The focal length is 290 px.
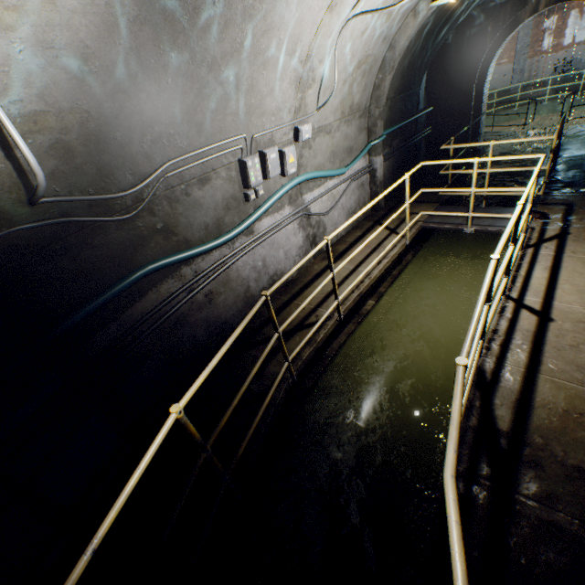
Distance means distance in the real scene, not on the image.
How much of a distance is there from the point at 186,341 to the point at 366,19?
5135 mm

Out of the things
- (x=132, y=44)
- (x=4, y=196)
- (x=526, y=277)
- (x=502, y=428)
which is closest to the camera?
(x=4, y=196)

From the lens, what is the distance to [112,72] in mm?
2184

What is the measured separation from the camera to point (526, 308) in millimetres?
3627

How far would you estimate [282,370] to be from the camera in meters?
3.33

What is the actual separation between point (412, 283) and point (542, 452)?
163 inches

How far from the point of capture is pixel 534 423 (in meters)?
2.54

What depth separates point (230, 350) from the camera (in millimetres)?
4227

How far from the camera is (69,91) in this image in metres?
2.01

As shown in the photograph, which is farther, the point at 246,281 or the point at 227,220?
the point at 246,281

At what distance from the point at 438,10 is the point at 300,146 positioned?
4.05 metres

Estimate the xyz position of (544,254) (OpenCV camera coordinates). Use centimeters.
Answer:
(379, -57, 441)

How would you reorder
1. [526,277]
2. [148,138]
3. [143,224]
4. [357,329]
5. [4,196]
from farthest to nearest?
[357,329]
[526,277]
[143,224]
[148,138]
[4,196]

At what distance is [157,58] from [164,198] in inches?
50.2

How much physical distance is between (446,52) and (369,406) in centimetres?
1130

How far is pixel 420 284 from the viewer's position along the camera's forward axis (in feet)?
20.0

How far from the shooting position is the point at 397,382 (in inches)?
170

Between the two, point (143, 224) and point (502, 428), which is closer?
point (502, 428)

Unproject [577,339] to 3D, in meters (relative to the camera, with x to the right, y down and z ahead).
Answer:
(3.03, 0.50, 3.12)

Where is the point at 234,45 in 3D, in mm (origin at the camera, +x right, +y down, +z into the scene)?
(-571, -2430, 2875)

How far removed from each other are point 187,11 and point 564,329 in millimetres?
4729

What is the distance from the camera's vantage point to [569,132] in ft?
38.2

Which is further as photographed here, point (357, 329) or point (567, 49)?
point (567, 49)
